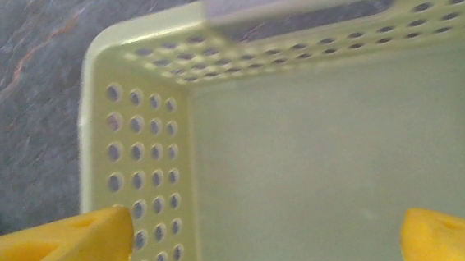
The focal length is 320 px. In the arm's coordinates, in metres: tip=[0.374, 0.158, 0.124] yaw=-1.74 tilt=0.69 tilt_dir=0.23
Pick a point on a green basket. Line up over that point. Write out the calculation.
Green basket: pixel (267, 162)
Going straight down, the gripper lands at: (321, 190)
Offset right in the image ≈ -0.034 m
Offset up in the image ≈ 0.017 m
Image right, in the arm's axes = (cos(yaw), sin(yaw)) = (cos(-1.74), sin(-1.74)) = (-0.168, -0.986)
Image up, in the arm's axes = (-sin(yaw), cos(yaw)) = (0.986, -0.168)
Move = offset right · image right + offset up · image up = -0.034 · (-0.168, -0.986) + 0.017 · (0.986, -0.168) = (0.022, 0.031) m
Target = tip + move = (0.374, 0.158) + (0.022, 0.031) = (0.396, 0.189) m
Length of the move = √(0.022² + 0.031²) = 0.038 m
Lined up before the move (within 0.02 m)? 0.038 ≥ 0.02, so no
